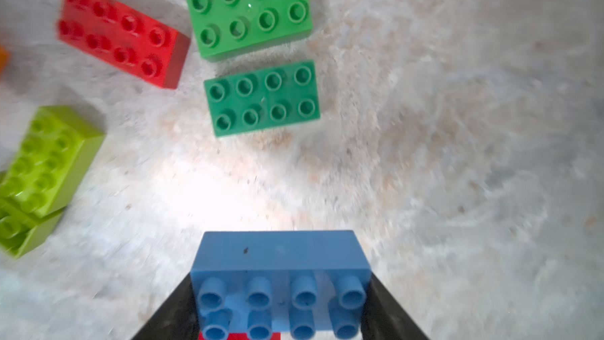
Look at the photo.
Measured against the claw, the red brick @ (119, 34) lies left.
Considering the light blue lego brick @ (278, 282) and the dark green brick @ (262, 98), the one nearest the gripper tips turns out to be the light blue lego brick.
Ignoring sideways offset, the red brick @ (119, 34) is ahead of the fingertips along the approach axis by nine centimetres.
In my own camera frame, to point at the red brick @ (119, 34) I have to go up.
